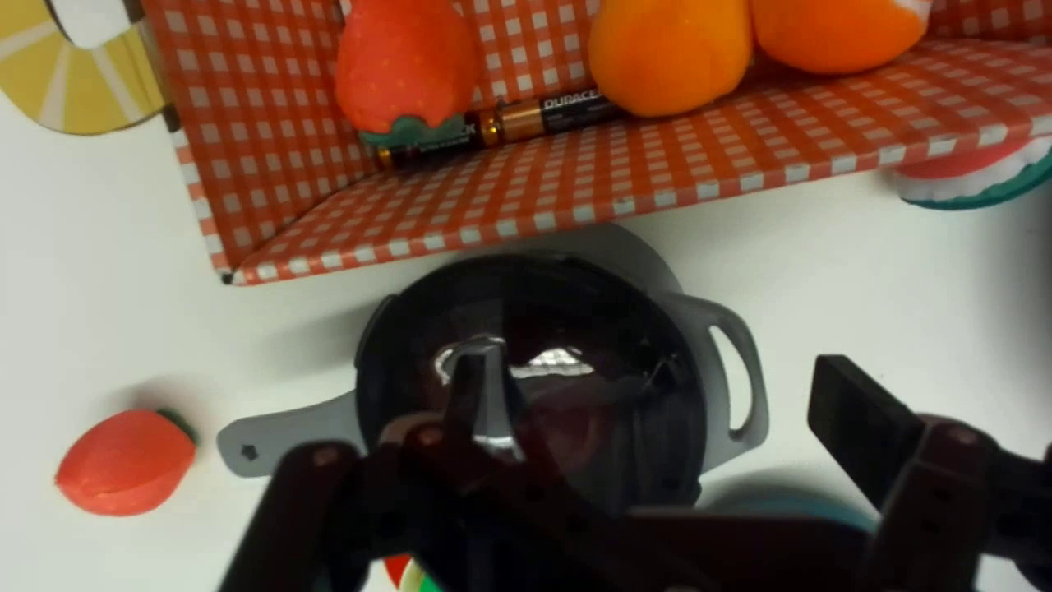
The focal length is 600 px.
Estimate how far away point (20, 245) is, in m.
0.309
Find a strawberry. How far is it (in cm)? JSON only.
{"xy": [407, 66], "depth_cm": 19.4}
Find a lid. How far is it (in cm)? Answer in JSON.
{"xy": [592, 329], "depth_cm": 17.0}
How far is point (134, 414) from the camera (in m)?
0.288
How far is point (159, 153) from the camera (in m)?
0.276
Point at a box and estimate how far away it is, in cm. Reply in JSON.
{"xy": [535, 191], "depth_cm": 17.6}
